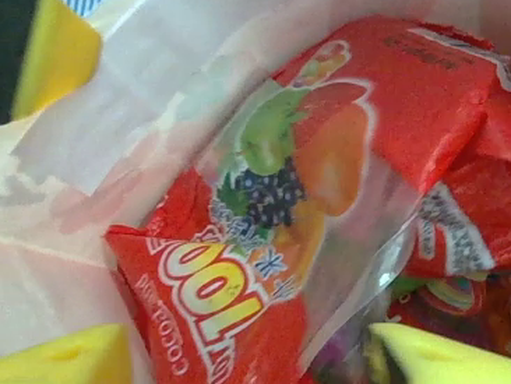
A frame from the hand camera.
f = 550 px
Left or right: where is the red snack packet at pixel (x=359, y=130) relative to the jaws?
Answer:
Right
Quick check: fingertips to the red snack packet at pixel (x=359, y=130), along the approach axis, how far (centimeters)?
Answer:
7.2 centimeters
